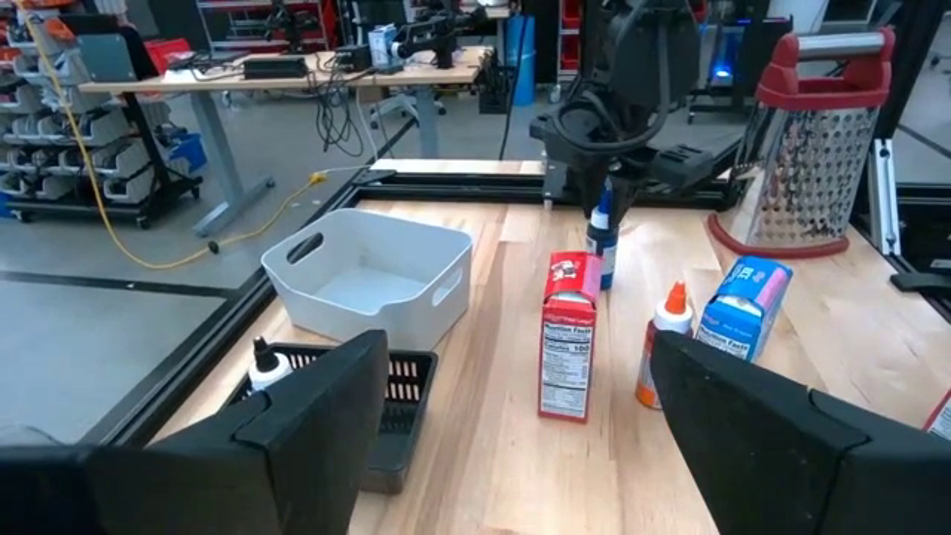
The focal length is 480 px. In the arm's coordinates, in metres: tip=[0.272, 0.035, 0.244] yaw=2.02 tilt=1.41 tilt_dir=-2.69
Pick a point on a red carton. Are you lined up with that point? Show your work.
Red carton: at (572, 335)
Where the gripper would land if lowered vertically: below the picture
Gap right in the picture ~ 0.052 m
Gap up in the picture ~ 0.195 m
Picture right, in the arm's axes = (cos(yaw), sin(yaw)) = (cos(2.02), sin(2.02)) = (-0.434, 0.901)
Picture up, in the arm's axes = (-sin(yaw), cos(yaw)) = (-0.901, -0.434)
Move = gap right * picture right + gap up * picture up = 0.052 * (-0.434, 0.901) + 0.195 * (-0.901, -0.434) = (-0.198, -0.038) m
Target = tip + move = (0.272, 0.035) + (-0.198, -0.038) = (0.074, -0.003) m
Distance to move = sqrt((-0.198)**2 + (-0.038)**2) = 0.202 m
Lined up (within 0.02 m)? 0.202 >= 0.02, so no
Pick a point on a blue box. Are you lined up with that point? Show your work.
Blue box: at (739, 303)
Where the gripper would land if lowered vertically: below the picture
Gap right in the picture ~ 0.160 m
Gap up in the picture ~ 0.184 m
Picture right, in the arm's axes = (cos(yaw), sin(yaw)) = (cos(2.02), sin(2.02)) = (-0.434, 0.901)
Picture up, in the arm's axes = (-sin(yaw), cos(yaw)) = (-0.901, -0.434)
Move = gap right * picture right + gap up * picture up = 0.160 * (-0.434, 0.901) + 0.184 * (-0.901, -0.434) = (-0.235, 0.064) m
Target = tip + move = (0.272, 0.035) + (-0.235, 0.064) = (0.037, 0.099) m
Distance to move = sqrt((-0.235)**2 + 0.064**2) = 0.244 m
Lined up (within 0.02 m)? 0.244 >= 0.02, so no
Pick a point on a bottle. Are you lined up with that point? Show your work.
Bottle: at (601, 237)
Where the gripper would land if lowered vertically: below the picture
Gap right in the picture ~ 0.116 m
Gap up in the picture ~ 0.387 m
Picture right, in the arm's axes = (cos(yaw), sin(yaw)) = (cos(2.02), sin(2.02)) = (-0.434, 0.901)
Picture up, in the arm's axes = (-sin(yaw), cos(yaw)) = (-0.901, -0.434)
Move = gap right * picture right + gap up * picture up = 0.116 * (-0.434, 0.901) + 0.387 * (-0.901, -0.434) = (-0.399, -0.063) m
Target = tip + move = (0.272, 0.035) + (-0.399, -0.063) = (-0.127, -0.028) m
Distance to move = sqrt((-0.399)**2 + (-0.063)**2) = 0.404 m
Lined up (within 0.02 m)? 0.404 >= 0.02, so no
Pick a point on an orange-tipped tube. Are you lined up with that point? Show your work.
Orange-tipped tube: at (673, 318)
Where the gripper would land if lowered vertically: below the picture
Gap right in the picture ~ 0.131 m
Gap up in the picture ~ 0.213 m
Picture right, in the arm's axes = (cos(yaw), sin(yaw)) = (cos(2.02), sin(2.02)) = (-0.434, 0.901)
Picture up, in the arm's axes = (-sin(yaw), cos(yaw)) = (-0.901, -0.434)
Move = gap right * picture right + gap up * picture up = 0.131 * (-0.434, 0.901) + 0.213 * (-0.901, -0.434) = (-0.249, 0.026) m
Target = tip + move = (0.272, 0.035) + (-0.249, 0.026) = (0.023, 0.061) m
Distance to move = sqrt((-0.249)**2 + 0.026**2) = 0.250 m
Lined up (within 0.02 m)? 0.250 >= 0.02, so no
